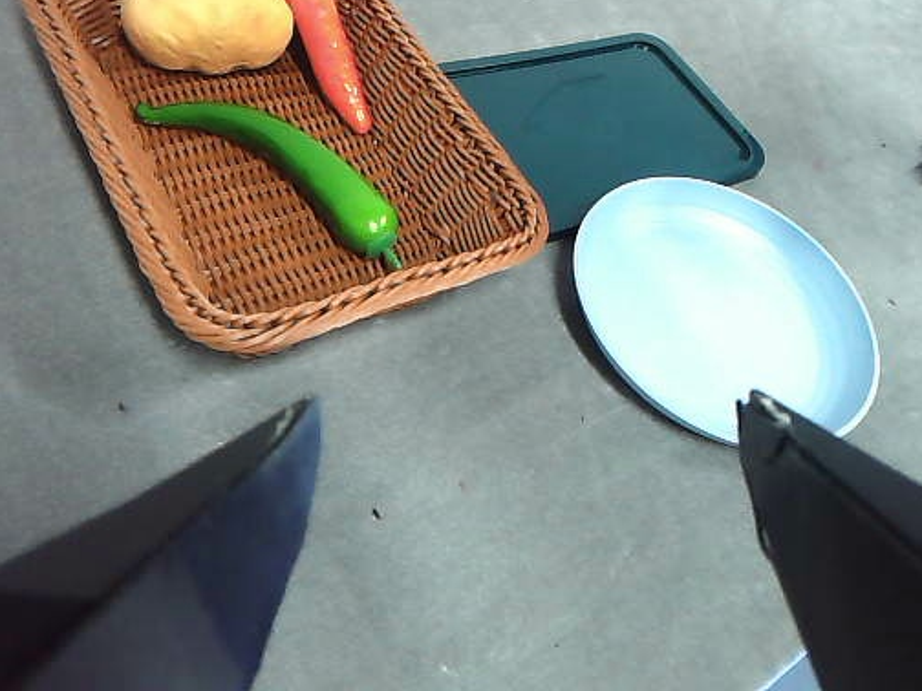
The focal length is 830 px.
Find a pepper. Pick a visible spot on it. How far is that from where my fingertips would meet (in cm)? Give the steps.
Where the fingertips would meet: pixel (532, 421), depth ~ 13.3 cm
Pepper: pixel (278, 150), depth ~ 44.9 cm
Ahead = object depth - fingertip depth = 44.9 - 13.3 = 31.6 cm
Right of the fingertips ~ -13.7 cm
Down from the fingertips ~ -8.3 cm
Total distance = sqrt(ahead**2 + right**2 + down**2) = sqrt(31.6**2 + (-13.7)**2 + (-8.3)**2) = 35.4 cm
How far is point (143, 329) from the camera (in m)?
0.40
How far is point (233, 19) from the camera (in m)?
0.47
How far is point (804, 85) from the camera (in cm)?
74.0
